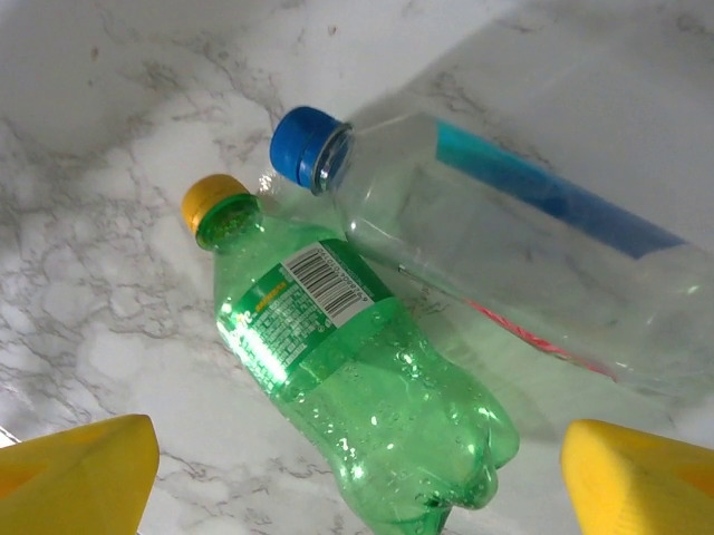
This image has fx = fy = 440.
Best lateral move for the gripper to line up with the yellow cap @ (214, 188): left.
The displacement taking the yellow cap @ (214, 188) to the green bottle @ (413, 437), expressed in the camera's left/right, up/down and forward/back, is 8 cm to the right, 9 cm down and 5 cm back.
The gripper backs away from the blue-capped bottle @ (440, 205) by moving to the left.
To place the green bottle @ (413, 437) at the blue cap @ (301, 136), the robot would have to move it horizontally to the left in the image.
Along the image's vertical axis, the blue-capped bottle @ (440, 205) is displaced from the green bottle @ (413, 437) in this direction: up.
